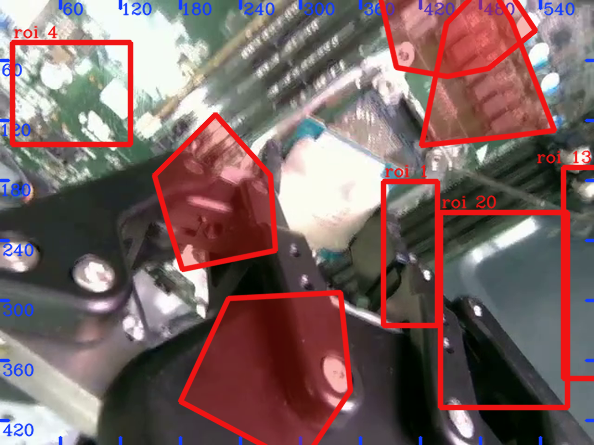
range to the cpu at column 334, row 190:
14.4 cm.
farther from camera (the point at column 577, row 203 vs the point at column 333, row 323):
The point at column 577, row 203.
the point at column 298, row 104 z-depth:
17.3 cm.
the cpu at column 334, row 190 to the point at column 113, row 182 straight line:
8.3 cm.
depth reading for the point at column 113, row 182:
8.2 cm.
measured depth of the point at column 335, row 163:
13.9 cm.
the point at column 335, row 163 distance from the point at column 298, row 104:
4.9 cm.
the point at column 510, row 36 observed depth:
15.7 cm.
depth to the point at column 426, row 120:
17.5 cm.
